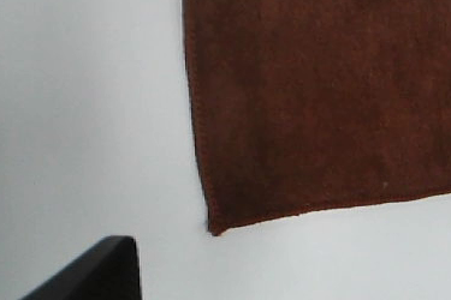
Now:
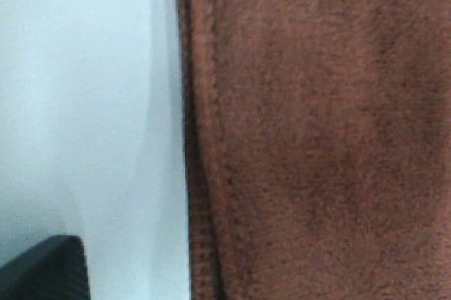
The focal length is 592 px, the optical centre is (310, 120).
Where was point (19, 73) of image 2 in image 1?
out of view
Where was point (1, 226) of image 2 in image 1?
out of view
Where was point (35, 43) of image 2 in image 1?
out of view
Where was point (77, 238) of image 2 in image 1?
on the gripper
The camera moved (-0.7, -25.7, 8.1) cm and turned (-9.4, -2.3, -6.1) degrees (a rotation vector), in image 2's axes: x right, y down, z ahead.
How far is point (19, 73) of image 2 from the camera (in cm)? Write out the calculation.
Match in image 1: out of view, so can't triangulate
Depth: about 11.4 cm
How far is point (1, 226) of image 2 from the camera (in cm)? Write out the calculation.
Match in image 1: out of view, so can't triangulate
Depth: about 11.5 cm
